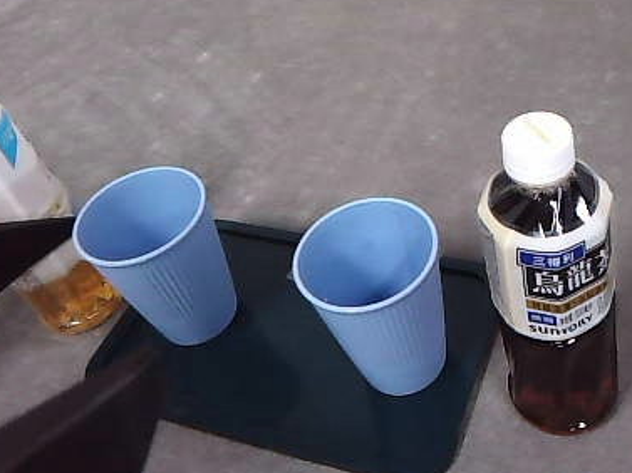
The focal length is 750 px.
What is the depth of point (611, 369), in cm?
42.1
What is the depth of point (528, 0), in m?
0.764
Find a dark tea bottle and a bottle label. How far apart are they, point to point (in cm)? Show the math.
Dark tea bottle: pixel (547, 205), depth ≈ 32.7 cm
Bottle label: pixel (550, 282), depth ≈ 34.2 cm
Difference across the image ≈ 3.6 cm
Depth difference = 34.2 - 32.7 = 1.5 cm
Straight-line distance = sqrt(difference across the image^2 + depth difference^2) = sqrt(3.6^2 + 1.5^2) = 3.9 cm
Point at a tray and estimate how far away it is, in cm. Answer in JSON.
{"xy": [275, 386], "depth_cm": 49.4}
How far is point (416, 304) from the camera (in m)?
0.410
